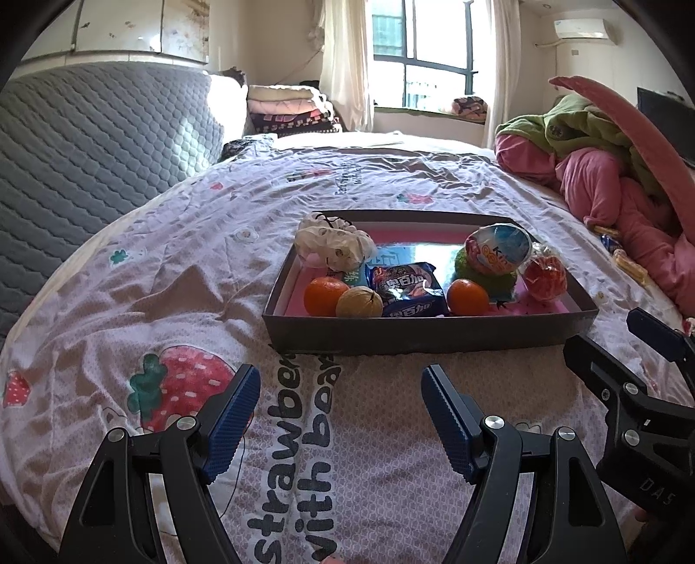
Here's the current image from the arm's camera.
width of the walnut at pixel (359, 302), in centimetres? Approx. 2.2 centimetres.
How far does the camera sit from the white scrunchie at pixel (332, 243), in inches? Approx. 9.8 inches.
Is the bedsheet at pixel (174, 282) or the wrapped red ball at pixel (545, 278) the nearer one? The wrapped red ball.
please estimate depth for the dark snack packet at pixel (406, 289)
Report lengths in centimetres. Approx. 21.7 centimetres.
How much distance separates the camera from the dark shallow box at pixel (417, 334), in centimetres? Approx. 18.5 centimetres.
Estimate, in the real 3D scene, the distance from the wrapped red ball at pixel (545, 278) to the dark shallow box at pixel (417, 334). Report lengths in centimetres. Approx. 14.2 centimetres.
